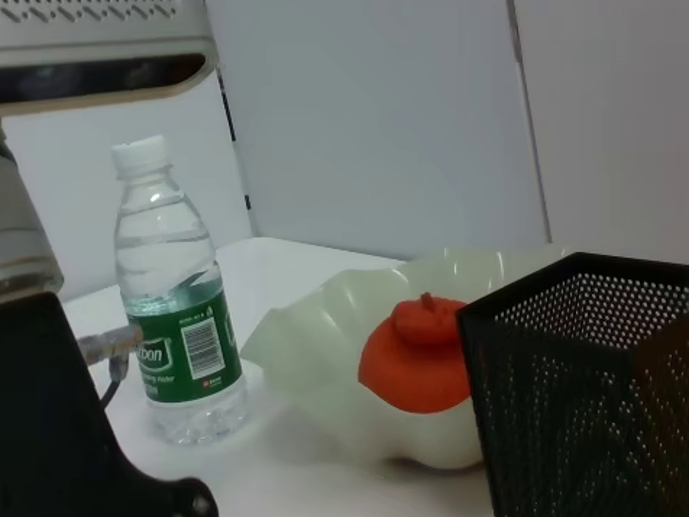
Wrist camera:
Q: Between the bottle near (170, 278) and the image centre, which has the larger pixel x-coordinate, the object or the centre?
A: the centre
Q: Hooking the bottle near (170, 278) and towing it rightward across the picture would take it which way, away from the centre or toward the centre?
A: toward the centre
